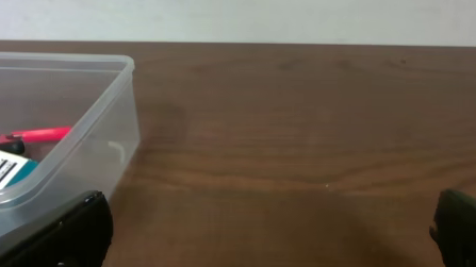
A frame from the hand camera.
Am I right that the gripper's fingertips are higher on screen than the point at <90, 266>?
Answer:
yes
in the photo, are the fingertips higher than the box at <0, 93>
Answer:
no
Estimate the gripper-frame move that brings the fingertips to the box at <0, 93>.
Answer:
29.3 cm left; 8.5 cm down; 26.7 cm forward
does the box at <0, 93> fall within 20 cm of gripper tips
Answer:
no
